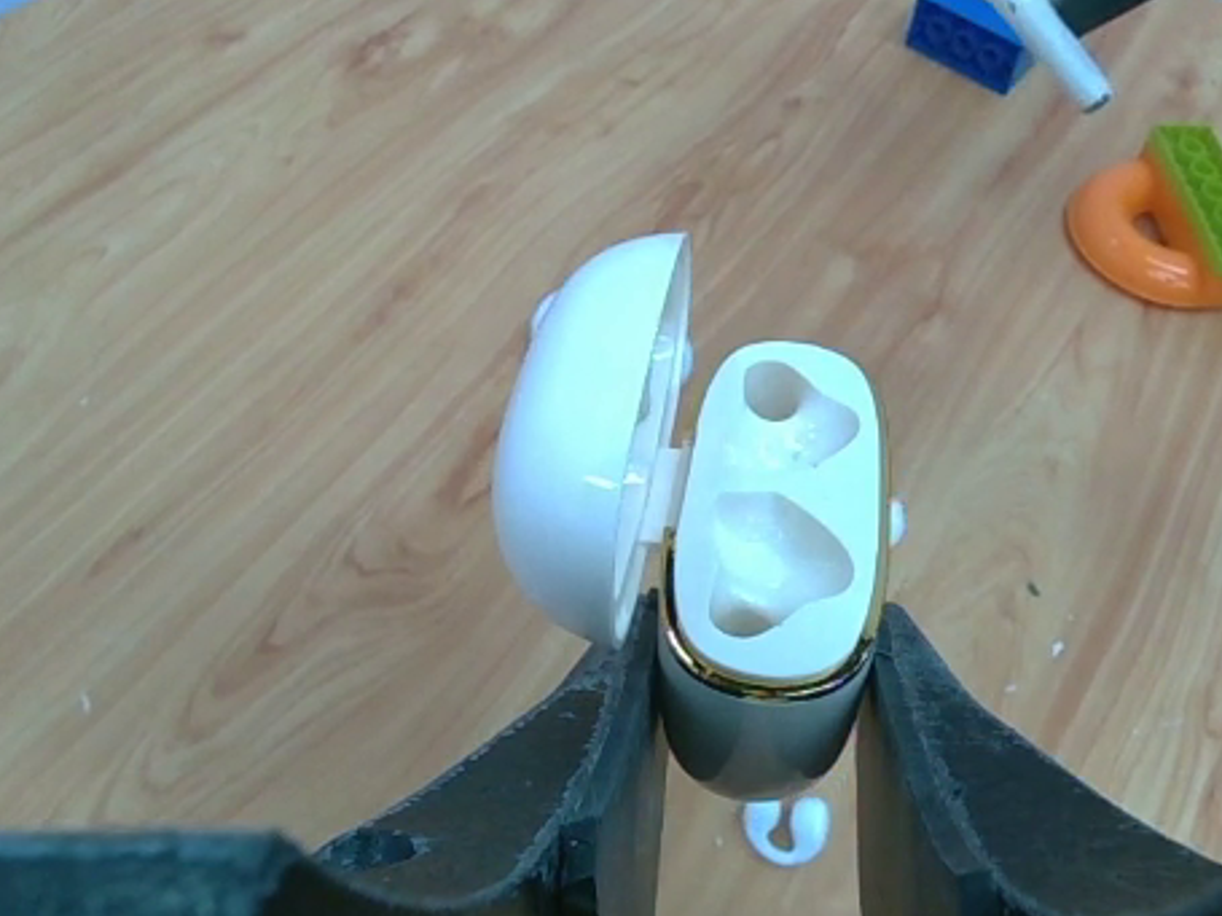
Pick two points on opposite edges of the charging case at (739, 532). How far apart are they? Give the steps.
Physical size ≈ 4.9 cm
Edges: (537, 310), (866, 672)
Size in the image = √((866 − 537)² + (672 − 310)²) = 489 px
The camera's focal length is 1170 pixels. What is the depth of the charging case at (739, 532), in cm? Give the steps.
Depth = focal length × physical size / size in the image = 1170 × 4.9 / 489 = 11.7 cm
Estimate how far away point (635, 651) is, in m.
0.120
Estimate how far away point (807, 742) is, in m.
0.114
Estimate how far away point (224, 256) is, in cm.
48.7
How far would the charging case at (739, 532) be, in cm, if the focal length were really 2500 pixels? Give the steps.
Depth = focal length × physical size / size in the image = 2500 × 4.9 / 489 = 25.1 cm
